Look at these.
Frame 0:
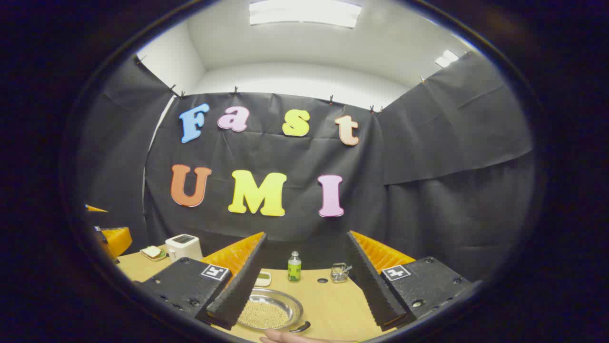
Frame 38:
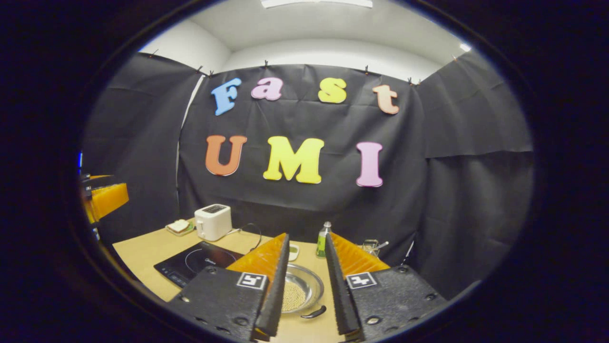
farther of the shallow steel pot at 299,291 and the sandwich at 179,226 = the sandwich
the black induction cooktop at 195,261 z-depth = 35.6 cm
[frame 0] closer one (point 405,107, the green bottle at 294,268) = the green bottle at 294,268
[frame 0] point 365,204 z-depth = 97.4 cm
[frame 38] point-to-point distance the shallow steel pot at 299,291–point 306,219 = 54.4 cm
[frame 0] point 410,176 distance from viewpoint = 78.8 cm
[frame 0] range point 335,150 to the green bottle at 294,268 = 84.2 cm
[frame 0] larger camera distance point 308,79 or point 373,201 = point 308,79
